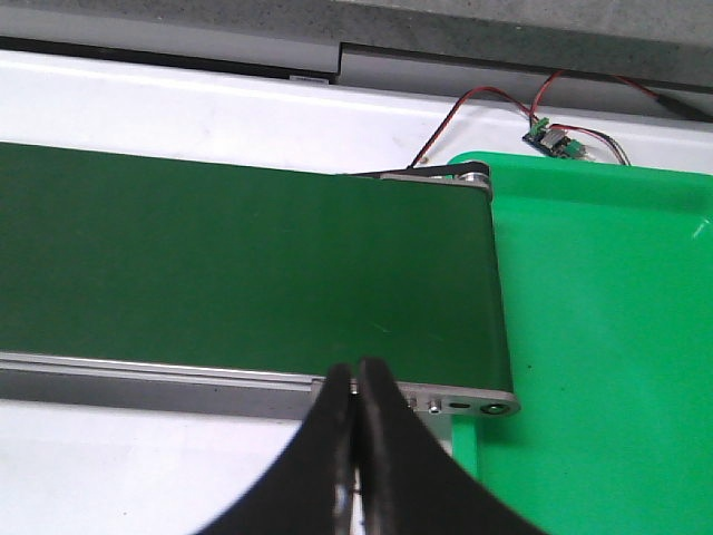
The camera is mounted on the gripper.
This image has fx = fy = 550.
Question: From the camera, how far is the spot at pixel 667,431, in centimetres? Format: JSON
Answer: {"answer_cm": 35.6}

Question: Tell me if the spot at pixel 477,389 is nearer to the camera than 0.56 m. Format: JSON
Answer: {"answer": true}

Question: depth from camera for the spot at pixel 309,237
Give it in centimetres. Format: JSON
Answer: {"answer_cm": 34.2}

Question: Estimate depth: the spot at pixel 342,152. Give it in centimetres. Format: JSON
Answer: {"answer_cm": 48.3}

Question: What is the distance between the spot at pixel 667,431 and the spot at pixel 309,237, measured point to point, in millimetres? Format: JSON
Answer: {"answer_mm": 262}

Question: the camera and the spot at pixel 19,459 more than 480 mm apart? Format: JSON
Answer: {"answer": false}

